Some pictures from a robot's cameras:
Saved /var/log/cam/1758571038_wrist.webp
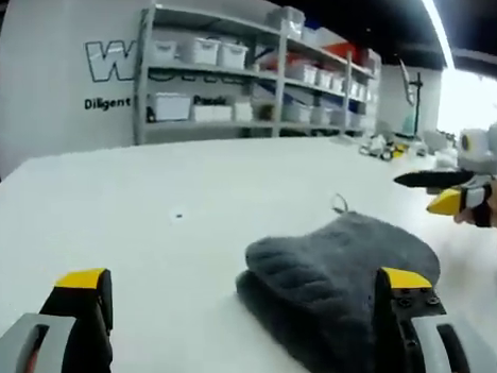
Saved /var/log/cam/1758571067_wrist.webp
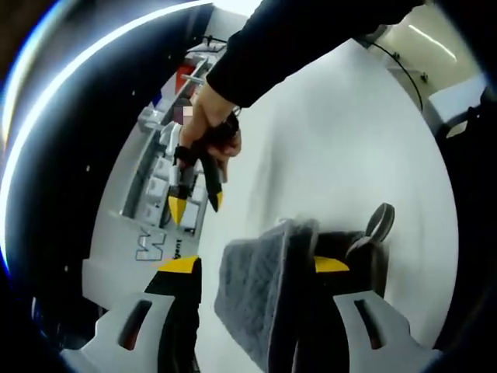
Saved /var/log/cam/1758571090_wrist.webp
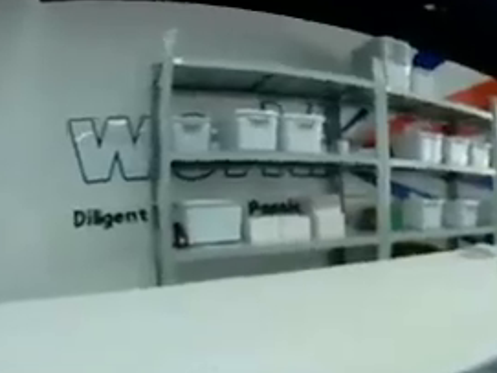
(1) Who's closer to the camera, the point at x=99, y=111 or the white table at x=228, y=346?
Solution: white table at x=228, y=346
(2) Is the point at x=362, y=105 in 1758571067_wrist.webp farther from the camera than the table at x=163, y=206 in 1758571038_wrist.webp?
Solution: no
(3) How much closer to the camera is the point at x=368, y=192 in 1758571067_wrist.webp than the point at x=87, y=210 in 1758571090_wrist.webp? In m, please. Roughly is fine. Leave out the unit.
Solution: 2.40
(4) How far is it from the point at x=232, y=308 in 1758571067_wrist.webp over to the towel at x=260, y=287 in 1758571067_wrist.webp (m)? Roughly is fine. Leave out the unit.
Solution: 0.12
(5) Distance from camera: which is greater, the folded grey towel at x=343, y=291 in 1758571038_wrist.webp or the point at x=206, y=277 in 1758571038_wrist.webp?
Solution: point at x=206, y=277 in 1758571038_wrist.webp
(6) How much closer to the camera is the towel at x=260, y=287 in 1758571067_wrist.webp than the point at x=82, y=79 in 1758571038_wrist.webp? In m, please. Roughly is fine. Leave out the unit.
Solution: 1.47
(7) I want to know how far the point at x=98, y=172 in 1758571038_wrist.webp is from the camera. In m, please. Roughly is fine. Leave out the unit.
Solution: 0.50
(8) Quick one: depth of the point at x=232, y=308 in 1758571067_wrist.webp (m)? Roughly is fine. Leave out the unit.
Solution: 0.22
